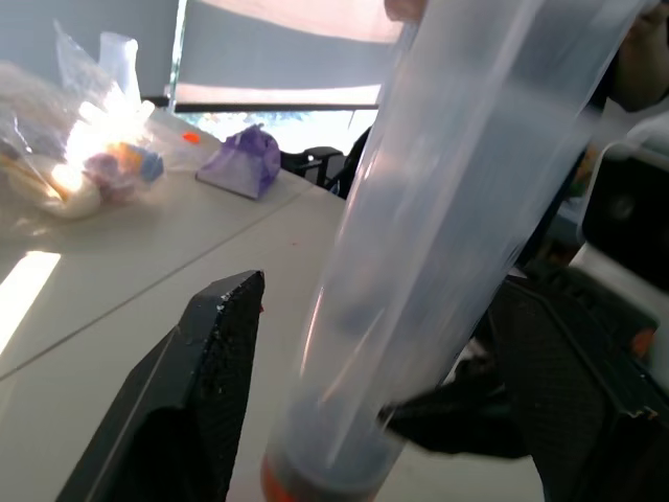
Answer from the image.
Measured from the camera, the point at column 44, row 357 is 0.29 m away.
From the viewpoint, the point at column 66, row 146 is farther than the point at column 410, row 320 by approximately 0.32 m.
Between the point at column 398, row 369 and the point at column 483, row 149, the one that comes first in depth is the point at column 483, row 149.
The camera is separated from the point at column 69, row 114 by 0.43 m.
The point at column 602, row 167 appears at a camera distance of 0.14 m.
